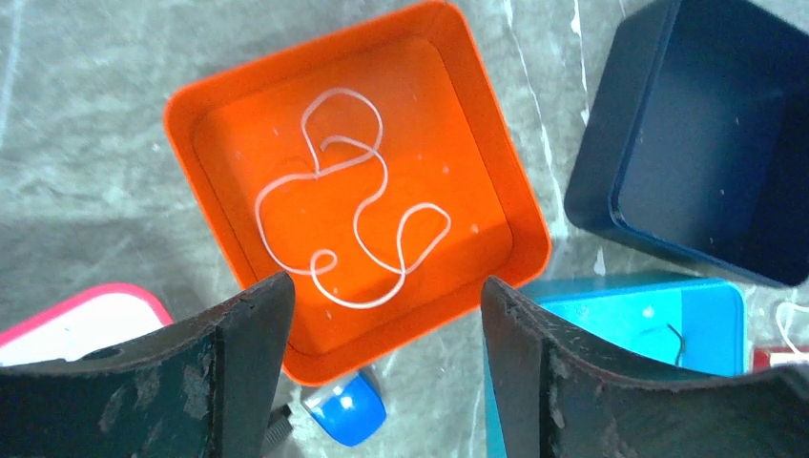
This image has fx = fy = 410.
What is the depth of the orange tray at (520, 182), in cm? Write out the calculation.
True size ~ 18.5 cm
Opposite edges: (301, 45), (429, 332)
Size in pixels = sqrt((429 - 301)**2 + (332 - 45)**2) = 314 px
Distance = focal length * true size / size in pixels = 410 * 18.5 / 314 = 24.2 cm
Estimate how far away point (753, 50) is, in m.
0.327
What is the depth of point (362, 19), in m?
0.290
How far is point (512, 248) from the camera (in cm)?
31.7
